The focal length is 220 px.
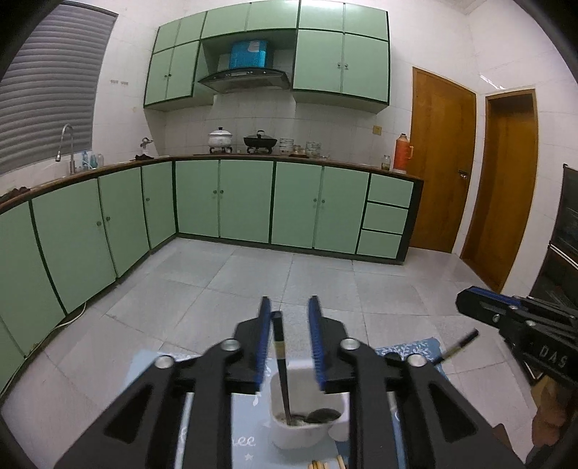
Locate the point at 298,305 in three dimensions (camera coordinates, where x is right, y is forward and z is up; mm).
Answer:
(52, 1277, -352)

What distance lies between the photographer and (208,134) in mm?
2077

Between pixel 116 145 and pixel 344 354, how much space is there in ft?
7.610

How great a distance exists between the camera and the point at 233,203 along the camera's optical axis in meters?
1.797

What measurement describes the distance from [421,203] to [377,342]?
174.4 centimetres

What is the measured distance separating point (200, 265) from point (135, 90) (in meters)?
1.922

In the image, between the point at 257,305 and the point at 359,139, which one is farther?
the point at 359,139

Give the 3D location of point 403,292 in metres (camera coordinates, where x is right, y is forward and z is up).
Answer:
(0.830, 1.438, -0.344)

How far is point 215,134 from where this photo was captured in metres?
1.760

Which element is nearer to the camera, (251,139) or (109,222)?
(109,222)

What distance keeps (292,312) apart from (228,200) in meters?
1.088

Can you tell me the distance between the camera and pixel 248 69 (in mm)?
1371

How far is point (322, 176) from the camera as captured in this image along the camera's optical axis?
1.607 m

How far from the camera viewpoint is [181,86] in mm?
1485

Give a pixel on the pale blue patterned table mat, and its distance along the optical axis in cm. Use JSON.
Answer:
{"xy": [250, 421], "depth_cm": 23.5}

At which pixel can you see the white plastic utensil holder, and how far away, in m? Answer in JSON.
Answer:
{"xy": [307, 429], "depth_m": 0.146}

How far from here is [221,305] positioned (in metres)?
1.203

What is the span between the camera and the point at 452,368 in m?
0.792
